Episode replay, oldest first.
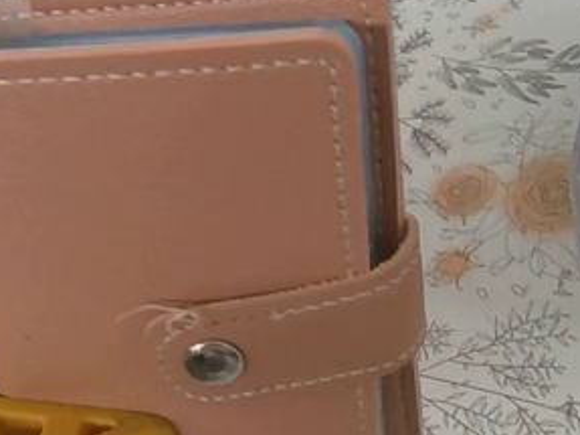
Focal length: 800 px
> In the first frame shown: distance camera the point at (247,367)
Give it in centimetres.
13.3 centimetres
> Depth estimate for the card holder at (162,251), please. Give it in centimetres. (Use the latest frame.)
12.6 centimetres
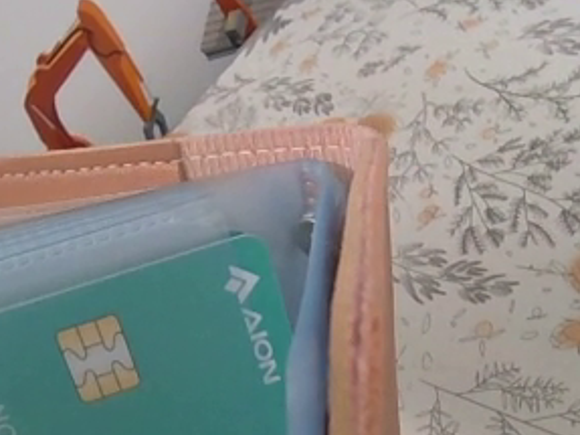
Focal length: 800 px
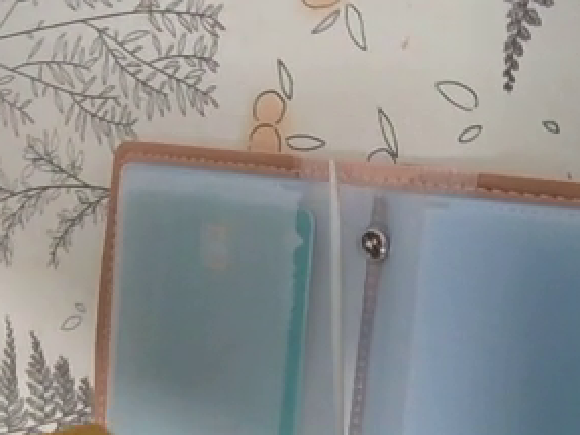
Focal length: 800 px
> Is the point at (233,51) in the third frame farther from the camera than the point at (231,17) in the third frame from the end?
yep
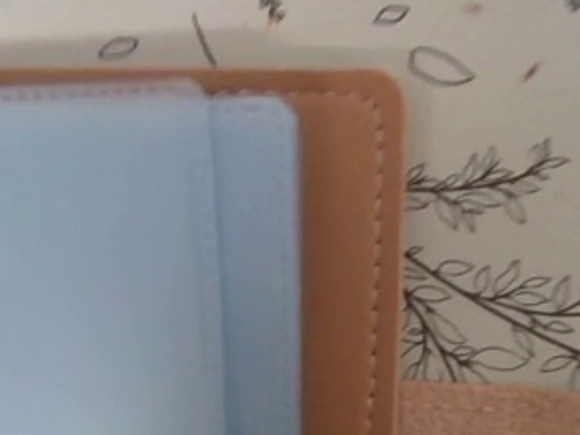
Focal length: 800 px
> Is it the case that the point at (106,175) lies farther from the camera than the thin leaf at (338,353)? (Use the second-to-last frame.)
yep
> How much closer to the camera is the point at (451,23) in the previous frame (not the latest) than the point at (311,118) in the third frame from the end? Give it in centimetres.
46.7 centimetres
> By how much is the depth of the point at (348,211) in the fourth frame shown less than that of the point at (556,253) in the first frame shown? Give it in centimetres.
22.4 centimetres
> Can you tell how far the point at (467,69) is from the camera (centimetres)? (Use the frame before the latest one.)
15.5 centimetres
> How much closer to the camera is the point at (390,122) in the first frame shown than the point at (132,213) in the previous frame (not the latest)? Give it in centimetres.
6.6 centimetres
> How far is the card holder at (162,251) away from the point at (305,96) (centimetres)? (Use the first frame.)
3.4 centimetres
